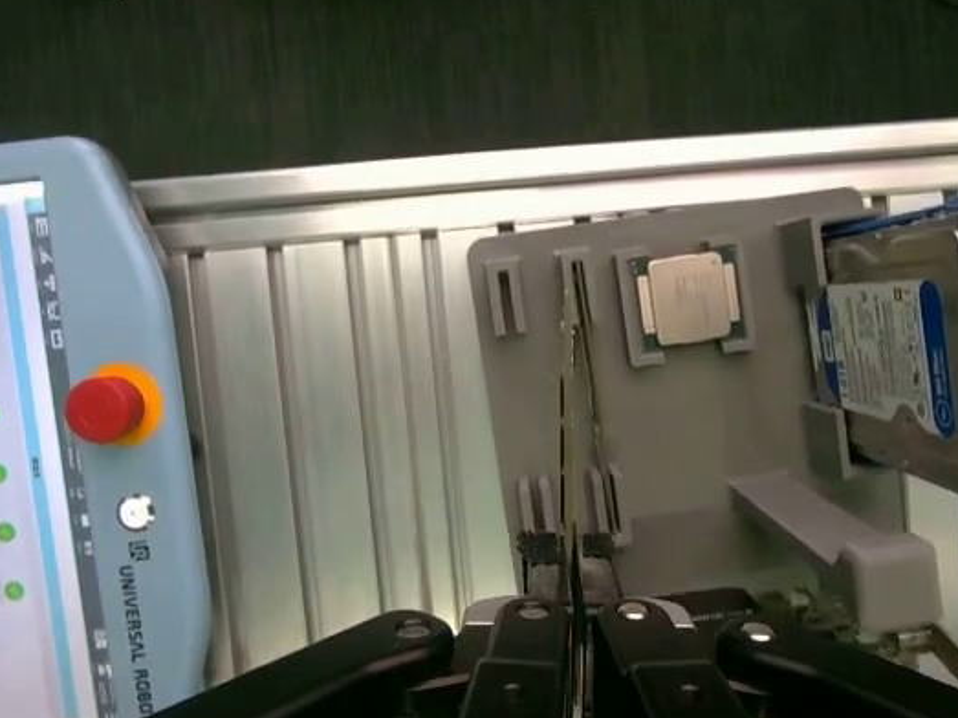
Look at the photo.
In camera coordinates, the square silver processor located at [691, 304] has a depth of 14in.
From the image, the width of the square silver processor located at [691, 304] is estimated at 2in.
